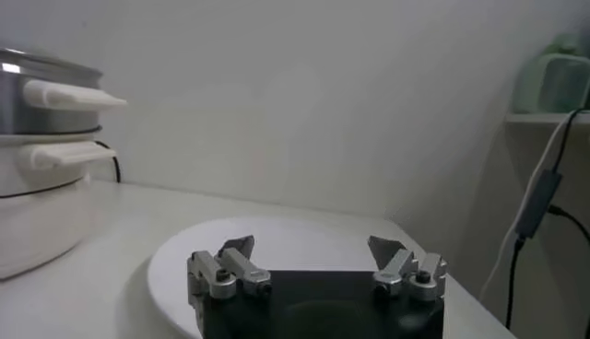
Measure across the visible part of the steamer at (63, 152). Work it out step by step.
Real size ~ 21.2 cm
Opposite edges: (63, 61), (63, 251)
Apparent size = 251 - 61 = 190 px
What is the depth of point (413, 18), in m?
0.642
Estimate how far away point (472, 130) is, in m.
0.703
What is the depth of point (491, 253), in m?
0.776
